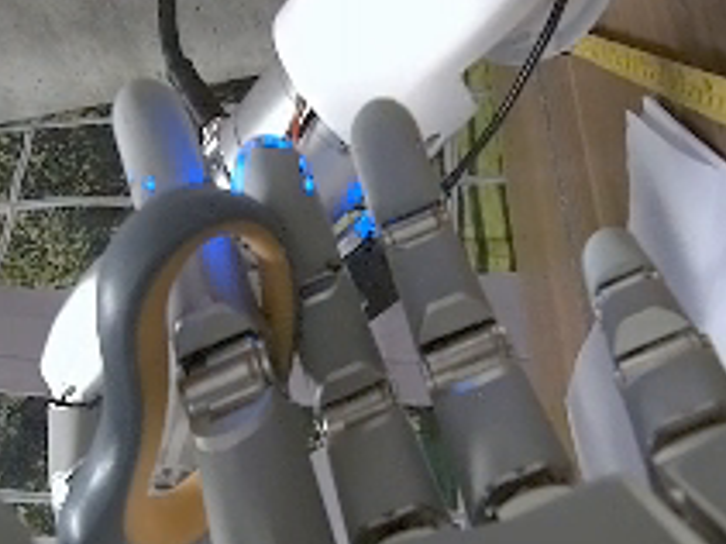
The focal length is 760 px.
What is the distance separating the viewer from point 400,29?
0.24 m

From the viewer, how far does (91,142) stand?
108.2 centimetres

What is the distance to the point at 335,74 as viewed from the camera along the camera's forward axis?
25.5cm

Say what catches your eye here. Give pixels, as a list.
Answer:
- grey-handled scissors [139, 373]

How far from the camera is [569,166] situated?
621 mm

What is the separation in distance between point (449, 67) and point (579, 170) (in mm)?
374

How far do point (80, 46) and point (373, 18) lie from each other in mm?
986

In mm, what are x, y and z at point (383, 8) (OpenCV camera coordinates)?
(5, -72, 240)

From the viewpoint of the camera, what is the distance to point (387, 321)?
902mm

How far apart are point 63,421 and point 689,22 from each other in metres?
0.33

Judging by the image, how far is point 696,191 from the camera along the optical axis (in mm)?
353

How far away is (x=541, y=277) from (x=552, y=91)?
0.17m

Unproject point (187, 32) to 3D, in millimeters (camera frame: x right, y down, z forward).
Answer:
(-254, -309, 1100)

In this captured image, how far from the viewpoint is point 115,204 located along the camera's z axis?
3.357 feet

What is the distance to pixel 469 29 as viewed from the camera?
23.0 centimetres
